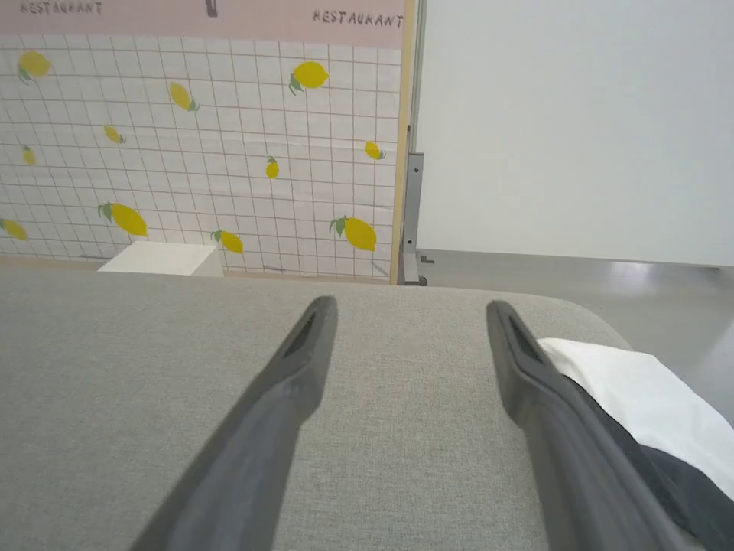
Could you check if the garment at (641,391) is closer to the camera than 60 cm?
yes
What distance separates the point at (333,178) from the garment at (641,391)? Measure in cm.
approx. 75.8 cm
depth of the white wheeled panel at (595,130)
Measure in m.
approx. 0.938 m
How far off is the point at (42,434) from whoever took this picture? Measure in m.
approx. 0.286 m
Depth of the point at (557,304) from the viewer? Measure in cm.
approx. 47.8 cm
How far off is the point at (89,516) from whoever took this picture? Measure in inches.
approx. 9.5 in
